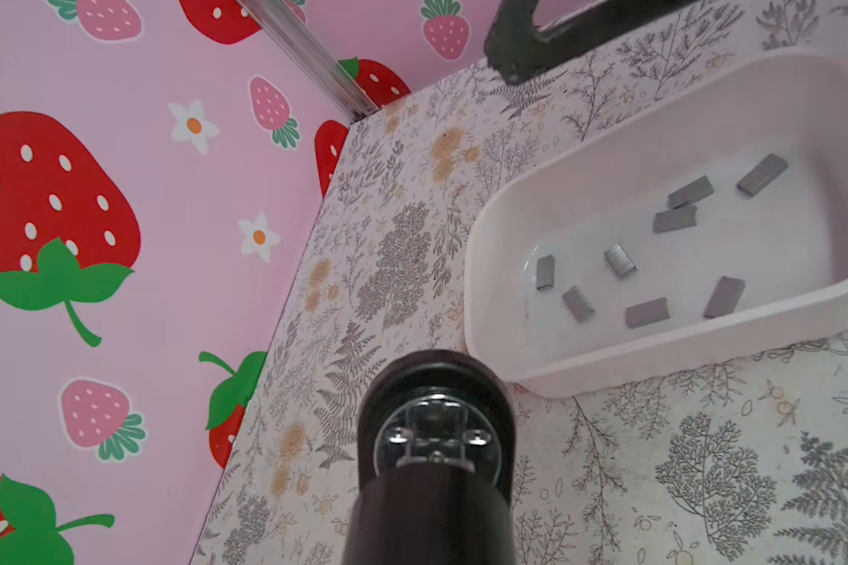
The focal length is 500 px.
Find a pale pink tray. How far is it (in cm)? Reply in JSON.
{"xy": [700, 350], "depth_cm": 28.1}
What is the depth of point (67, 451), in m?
0.52
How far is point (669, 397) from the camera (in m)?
0.32
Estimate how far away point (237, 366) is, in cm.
66.2
